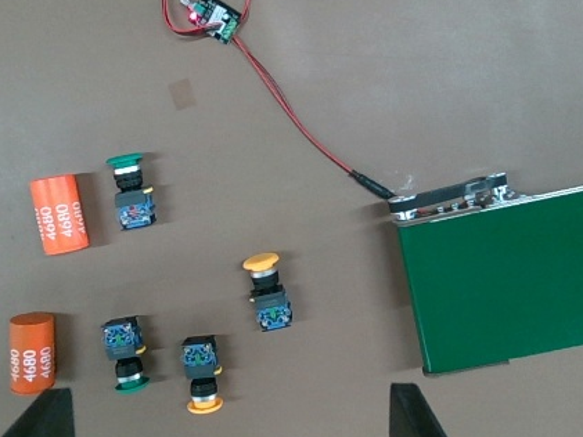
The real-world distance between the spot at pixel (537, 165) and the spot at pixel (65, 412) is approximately 548 mm.
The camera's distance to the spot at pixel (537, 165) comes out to 575 mm.
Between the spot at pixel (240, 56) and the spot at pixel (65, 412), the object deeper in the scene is the spot at pixel (240, 56).
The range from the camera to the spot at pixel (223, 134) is 576 mm.
